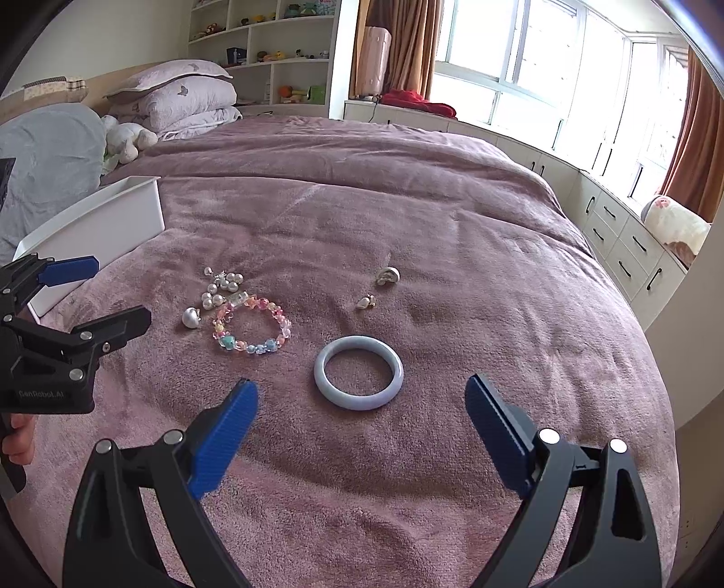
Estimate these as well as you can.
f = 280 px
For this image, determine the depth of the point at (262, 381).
roughly 8.1 inches
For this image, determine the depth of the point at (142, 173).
roughly 23.2 inches
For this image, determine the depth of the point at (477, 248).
roughly 14.9 inches
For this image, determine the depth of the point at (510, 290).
roughly 12.1 inches
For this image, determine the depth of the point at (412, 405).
roughly 7.9 inches
